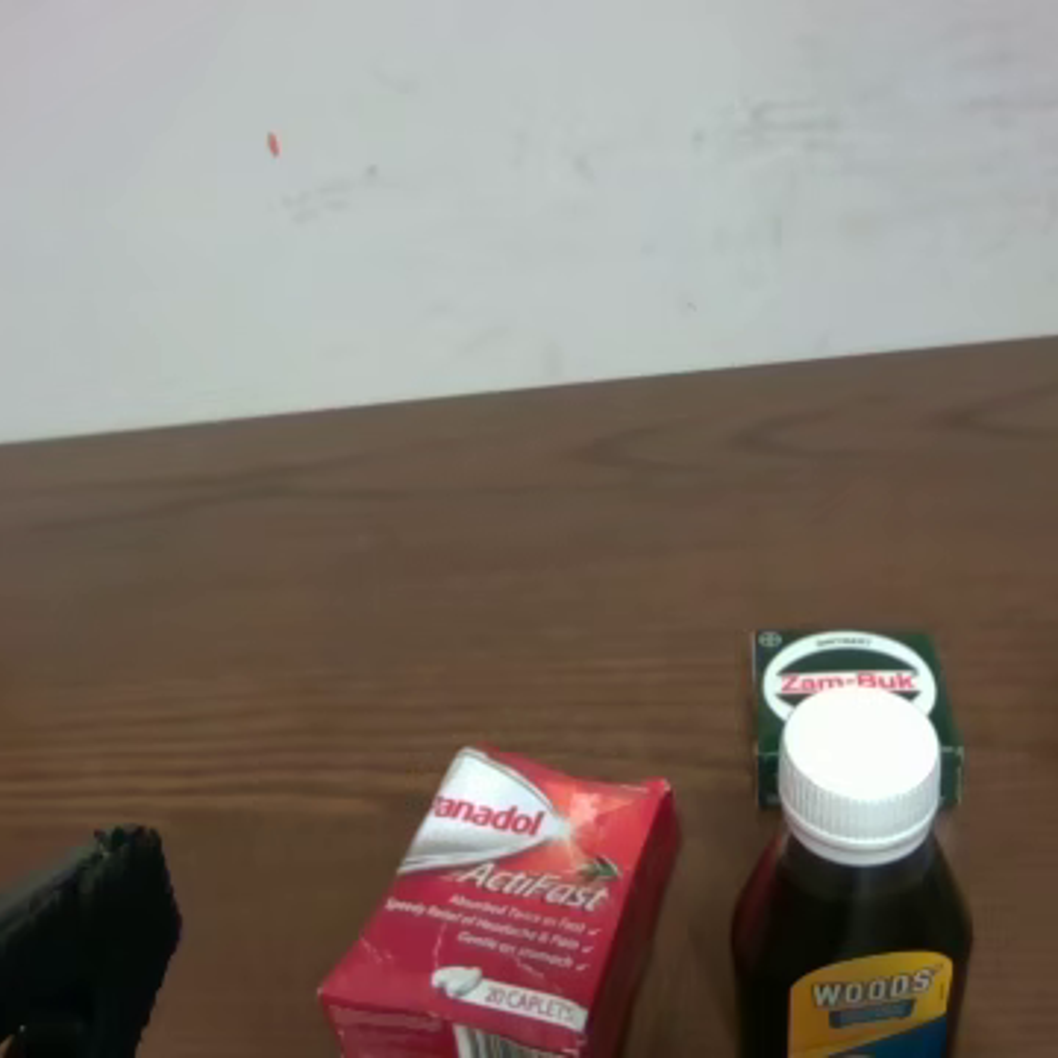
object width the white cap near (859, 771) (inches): 1.1
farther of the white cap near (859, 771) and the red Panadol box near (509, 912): red Panadol box
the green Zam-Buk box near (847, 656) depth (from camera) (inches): 12.9
